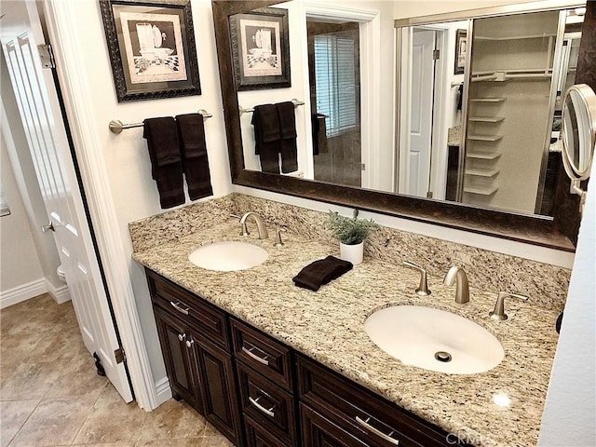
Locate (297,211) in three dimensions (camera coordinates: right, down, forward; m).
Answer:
(0.00, -0.06, 1.98)

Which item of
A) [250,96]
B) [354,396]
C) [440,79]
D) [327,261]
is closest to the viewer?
[354,396]

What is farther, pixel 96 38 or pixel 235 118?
pixel 235 118

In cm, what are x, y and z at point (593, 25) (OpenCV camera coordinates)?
(74, -49, 104)

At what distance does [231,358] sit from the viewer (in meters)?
1.59

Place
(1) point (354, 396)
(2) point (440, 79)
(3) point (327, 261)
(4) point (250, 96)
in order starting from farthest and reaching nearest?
(4) point (250, 96), (3) point (327, 261), (2) point (440, 79), (1) point (354, 396)

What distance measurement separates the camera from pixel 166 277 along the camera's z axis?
1773 mm

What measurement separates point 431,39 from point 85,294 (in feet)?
6.70

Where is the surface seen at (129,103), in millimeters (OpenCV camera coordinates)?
(-724, -515, 1794)

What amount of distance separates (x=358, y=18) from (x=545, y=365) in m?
1.27

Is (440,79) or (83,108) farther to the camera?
(83,108)

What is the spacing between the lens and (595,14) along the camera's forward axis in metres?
1.03

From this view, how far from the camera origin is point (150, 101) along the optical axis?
1.85m

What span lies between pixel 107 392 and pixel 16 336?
1.11 metres

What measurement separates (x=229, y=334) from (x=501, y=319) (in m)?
0.92

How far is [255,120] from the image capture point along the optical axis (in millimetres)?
2043

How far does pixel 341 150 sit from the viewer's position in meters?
1.74

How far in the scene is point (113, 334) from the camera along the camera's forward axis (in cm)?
208

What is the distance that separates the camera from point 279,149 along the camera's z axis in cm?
202

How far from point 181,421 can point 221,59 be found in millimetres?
1820

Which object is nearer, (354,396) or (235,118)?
(354,396)

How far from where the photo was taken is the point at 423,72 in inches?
55.7

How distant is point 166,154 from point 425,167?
111 centimetres
